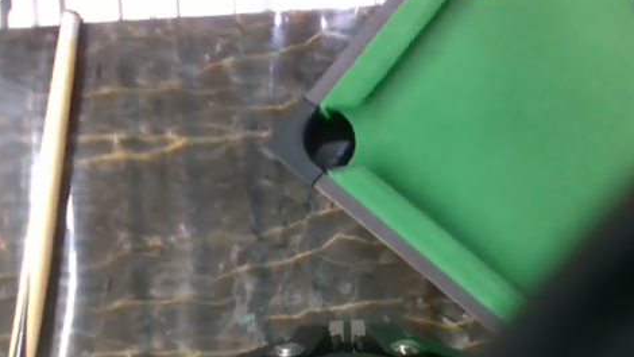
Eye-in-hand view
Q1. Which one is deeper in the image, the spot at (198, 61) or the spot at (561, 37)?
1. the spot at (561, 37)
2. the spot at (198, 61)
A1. 2

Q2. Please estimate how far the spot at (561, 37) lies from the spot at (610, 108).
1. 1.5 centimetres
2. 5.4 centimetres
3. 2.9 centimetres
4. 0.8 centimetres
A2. 2

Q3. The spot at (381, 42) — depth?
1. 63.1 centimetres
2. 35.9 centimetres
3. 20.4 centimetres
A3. 2

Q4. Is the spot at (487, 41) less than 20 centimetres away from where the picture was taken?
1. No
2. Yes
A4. 1

